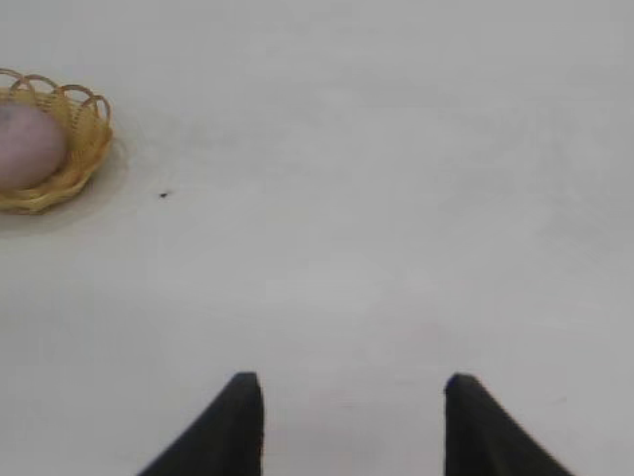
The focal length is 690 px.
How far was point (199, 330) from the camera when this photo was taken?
1.259 ft

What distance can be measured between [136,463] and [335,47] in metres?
0.355

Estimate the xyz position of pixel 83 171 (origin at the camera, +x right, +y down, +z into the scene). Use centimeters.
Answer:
(-14.5, -4.2, 44.3)

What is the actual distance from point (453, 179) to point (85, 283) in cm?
23.6

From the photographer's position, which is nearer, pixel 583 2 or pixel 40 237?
pixel 40 237

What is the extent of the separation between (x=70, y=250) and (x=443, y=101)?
275mm

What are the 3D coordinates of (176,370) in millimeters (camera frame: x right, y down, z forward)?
(-74, 70, 368)

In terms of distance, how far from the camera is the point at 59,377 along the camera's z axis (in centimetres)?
37.1

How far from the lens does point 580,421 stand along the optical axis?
13.14 inches

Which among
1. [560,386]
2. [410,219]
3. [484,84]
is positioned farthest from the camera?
[484,84]

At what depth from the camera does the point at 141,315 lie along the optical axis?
39.3 centimetres

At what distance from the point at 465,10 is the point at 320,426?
1.290 ft

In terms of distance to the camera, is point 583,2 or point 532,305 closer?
point 532,305

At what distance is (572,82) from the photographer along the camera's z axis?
50.9cm

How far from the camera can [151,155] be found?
18.92 inches

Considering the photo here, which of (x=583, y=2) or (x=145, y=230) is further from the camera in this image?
(x=583, y=2)

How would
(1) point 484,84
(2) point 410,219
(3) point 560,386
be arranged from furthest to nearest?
1. (1) point 484,84
2. (2) point 410,219
3. (3) point 560,386

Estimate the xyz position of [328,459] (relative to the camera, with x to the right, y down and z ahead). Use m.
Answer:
(0.006, 0.106, 0.331)

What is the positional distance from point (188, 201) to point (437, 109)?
18.9cm

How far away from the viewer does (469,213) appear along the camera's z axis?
16.85 inches

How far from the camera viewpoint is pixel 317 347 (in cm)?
37.1

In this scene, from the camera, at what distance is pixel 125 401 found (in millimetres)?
359

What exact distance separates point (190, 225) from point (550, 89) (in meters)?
0.281
